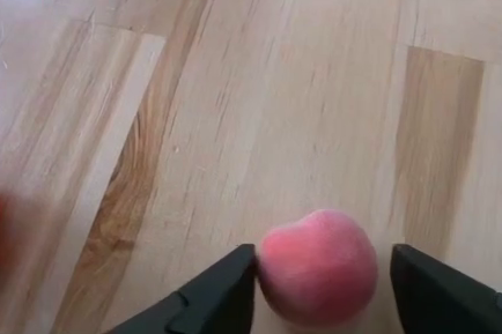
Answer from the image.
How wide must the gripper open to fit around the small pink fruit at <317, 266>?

Roughly 34 mm.

